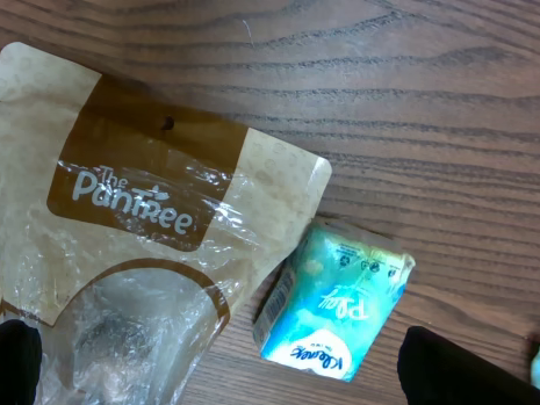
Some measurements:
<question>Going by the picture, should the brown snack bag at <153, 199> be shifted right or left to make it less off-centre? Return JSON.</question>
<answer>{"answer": "right"}</answer>
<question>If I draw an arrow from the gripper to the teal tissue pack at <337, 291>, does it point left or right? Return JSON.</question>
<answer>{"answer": "right"}</answer>
